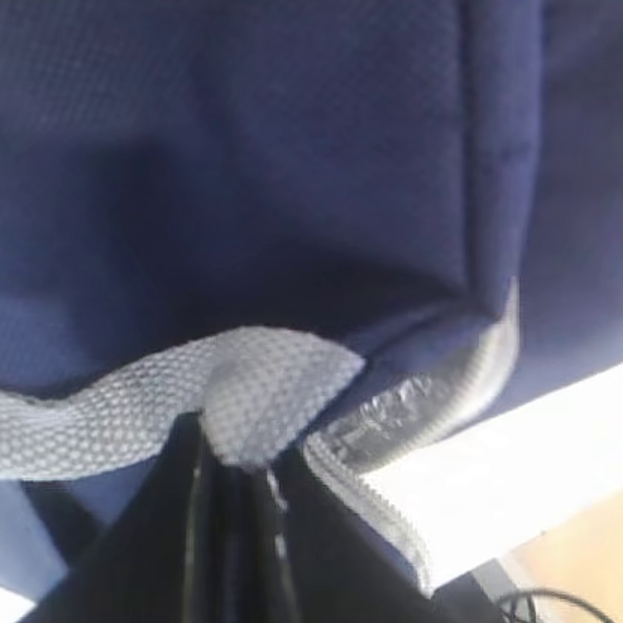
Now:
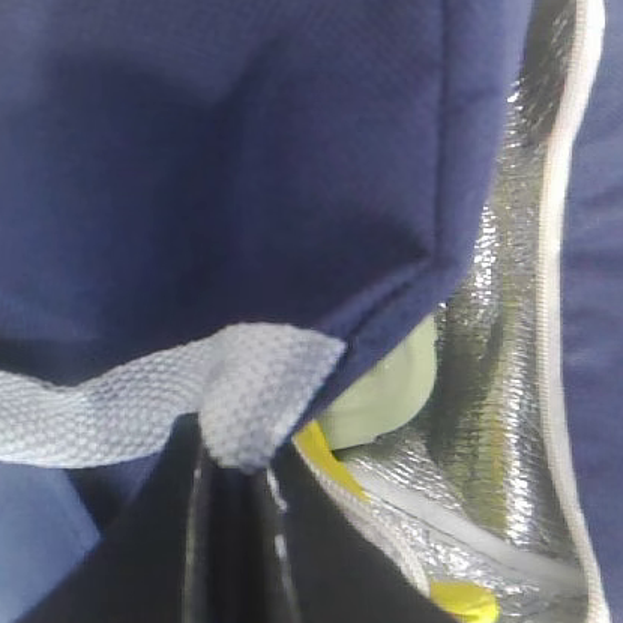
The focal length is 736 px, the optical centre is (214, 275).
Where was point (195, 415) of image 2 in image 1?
moved
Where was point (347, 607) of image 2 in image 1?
on the gripper
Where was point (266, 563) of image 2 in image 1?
on the gripper
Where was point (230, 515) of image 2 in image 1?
on the gripper
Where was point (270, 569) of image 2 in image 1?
on the gripper
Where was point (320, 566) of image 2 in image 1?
on the gripper
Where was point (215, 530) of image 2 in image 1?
on the gripper
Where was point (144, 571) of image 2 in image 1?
on the gripper
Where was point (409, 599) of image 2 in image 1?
on the gripper
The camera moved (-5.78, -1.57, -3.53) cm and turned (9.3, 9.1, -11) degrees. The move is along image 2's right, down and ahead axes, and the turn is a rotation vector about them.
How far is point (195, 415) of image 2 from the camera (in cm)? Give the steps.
Match in image 1: it moved, so can't triangulate
Depth by eye ≈ 11.5 cm
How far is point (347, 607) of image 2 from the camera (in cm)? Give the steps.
Match in image 1: it moves with the camera, so can't triangulate
Depth by eye ≈ 6.8 cm
